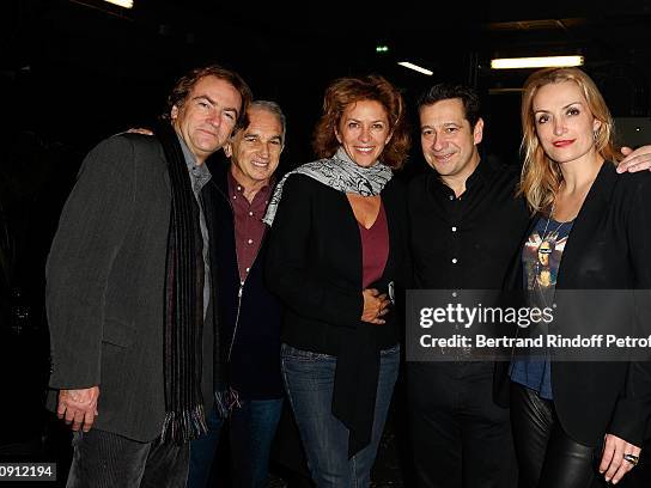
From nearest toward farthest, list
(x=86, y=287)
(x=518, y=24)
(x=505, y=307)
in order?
1. (x=86, y=287)
2. (x=505, y=307)
3. (x=518, y=24)

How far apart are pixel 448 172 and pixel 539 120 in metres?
0.39

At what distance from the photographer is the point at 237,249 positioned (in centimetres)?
257

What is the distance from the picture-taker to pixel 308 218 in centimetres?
230

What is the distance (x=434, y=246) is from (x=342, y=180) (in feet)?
1.41

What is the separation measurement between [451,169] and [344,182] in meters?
0.41

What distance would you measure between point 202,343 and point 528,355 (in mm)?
1104

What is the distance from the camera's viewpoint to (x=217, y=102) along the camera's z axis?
7.33 feet

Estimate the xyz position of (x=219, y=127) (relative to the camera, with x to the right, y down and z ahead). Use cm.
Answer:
(-36, -40, 223)

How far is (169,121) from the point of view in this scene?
2255 mm

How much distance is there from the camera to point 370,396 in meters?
2.28

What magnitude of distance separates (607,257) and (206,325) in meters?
1.33

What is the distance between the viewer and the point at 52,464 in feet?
11.1

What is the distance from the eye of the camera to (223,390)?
2.35 meters

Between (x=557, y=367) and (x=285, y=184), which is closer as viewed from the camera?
(x=557, y=367)

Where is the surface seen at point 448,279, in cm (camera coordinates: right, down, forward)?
(45, 13, 239)

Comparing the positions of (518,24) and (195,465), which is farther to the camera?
(518,24)

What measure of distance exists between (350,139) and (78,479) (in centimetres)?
145

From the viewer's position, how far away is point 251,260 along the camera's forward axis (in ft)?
8.43

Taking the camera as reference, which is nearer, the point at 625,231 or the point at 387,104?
the point at 625,231

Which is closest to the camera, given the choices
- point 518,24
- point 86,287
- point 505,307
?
point 86,287

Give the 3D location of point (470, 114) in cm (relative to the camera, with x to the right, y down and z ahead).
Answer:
(55, -49, 244)

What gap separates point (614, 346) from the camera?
6.29ft
